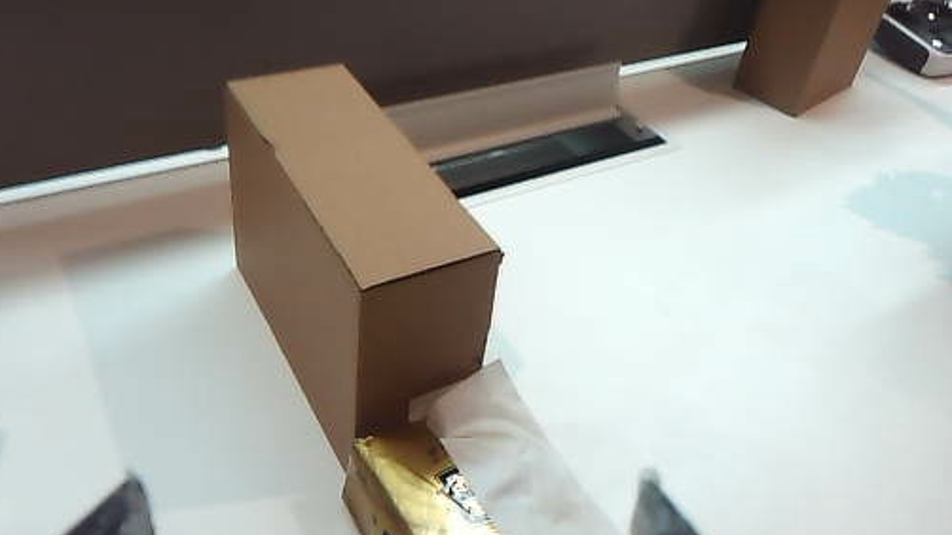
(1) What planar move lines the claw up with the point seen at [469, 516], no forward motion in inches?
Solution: right by 0.2, down by 12.6
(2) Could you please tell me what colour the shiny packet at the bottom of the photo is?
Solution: The shiny packet is mostly gold.
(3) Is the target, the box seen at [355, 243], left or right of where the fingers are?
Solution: left
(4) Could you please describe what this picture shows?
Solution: A white tabletop holds cardboard boxes, a shiny packet and a pale, thin sheet of material, with an open rectangular slot in the surface behind them and two gripper tips at the bottom edge.
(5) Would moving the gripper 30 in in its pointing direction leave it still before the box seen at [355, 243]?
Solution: No.
